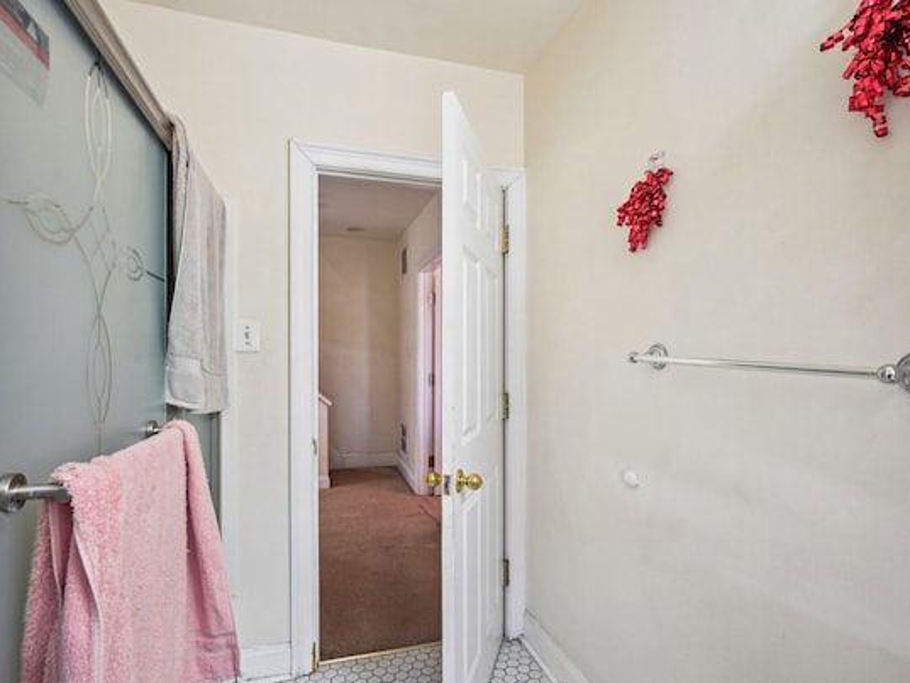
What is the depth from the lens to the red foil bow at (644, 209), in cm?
128.6
